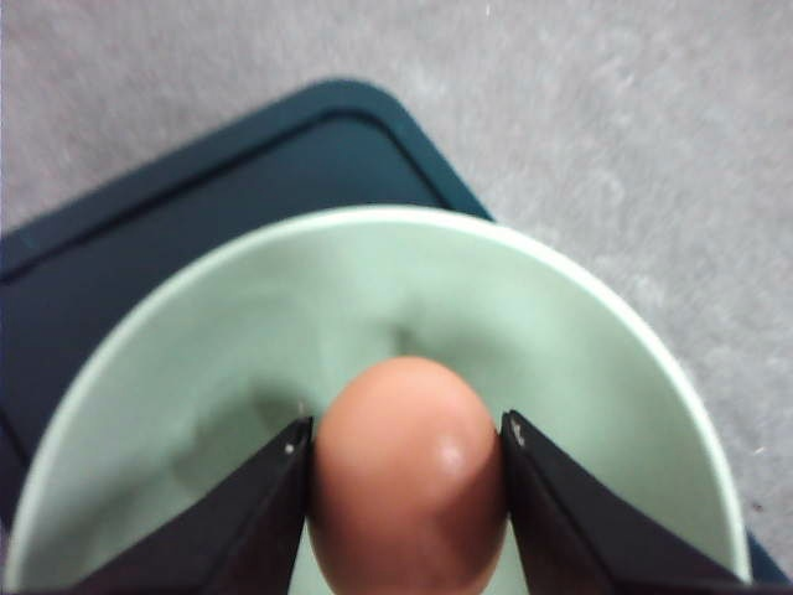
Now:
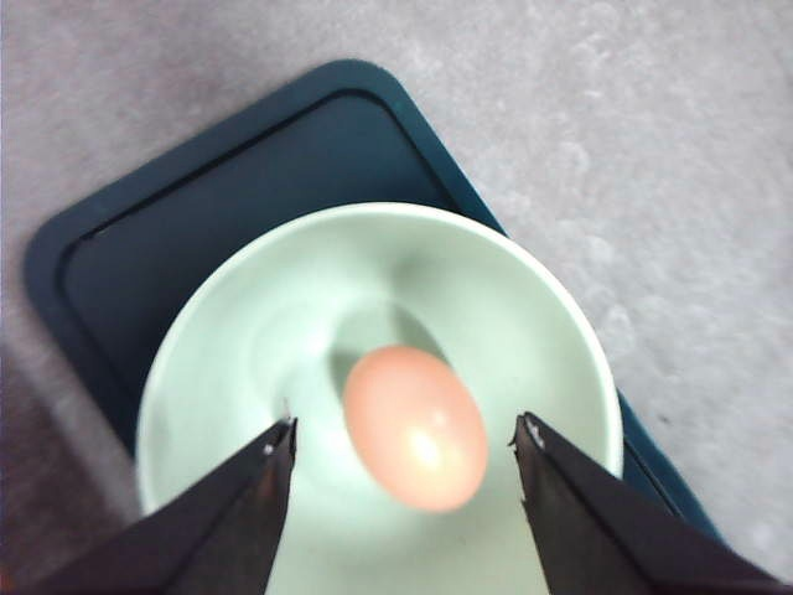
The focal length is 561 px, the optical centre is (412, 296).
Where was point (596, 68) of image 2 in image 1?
[621, 94]
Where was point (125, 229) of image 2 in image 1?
[61, 270]
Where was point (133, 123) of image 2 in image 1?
[85, 149]
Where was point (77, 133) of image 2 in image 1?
[17, 160]
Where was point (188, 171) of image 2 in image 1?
[146, 199]
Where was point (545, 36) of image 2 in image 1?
[562, 62]
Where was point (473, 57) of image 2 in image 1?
[483, 82]
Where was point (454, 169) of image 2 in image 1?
[468, 196]
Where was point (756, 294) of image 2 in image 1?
out of view
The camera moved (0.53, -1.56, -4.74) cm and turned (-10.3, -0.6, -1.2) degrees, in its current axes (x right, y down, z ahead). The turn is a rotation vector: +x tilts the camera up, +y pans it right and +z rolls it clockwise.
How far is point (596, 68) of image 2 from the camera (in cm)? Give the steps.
In image 1: (621, 94)
Lens distortion: small
With the camera's turn undone = (621, 94) rotated by (10.3, 0.6, 1.2) degrees = (652, -25)
Parallax in y = -25 - 68 = -93 px
Pixels from centre = -25 - 296 = -321 px
Depth = (focal length * move down - pixels from centre * move ahead) / parallax = (561 * (-1.56) - (-321) * (-4.74)) / (-93) = (-875.16 - 1521.54) / (-93) = -2396.7 / (-93) = 25.8 cm
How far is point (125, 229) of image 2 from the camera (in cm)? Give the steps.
In image 1: (61, 270)
Lens distortion: small
With the camera's turn undone = (61, 270) rotated by (10.3, 0.6, 1.2) degrees = (62, 160)
Parallax in y = 160 - 229 = -69 px
Pixels from centre = 160 - 296 = -136 px
Depth = (focal length * move down - pixels from centre * move ahead) / parallax = (561 * (-1.56) - (-136) * (-4.74)) / (-69) = (-875.16 - 644.64) / (-69) = -1519.8 / (-69) = 22.0 cm
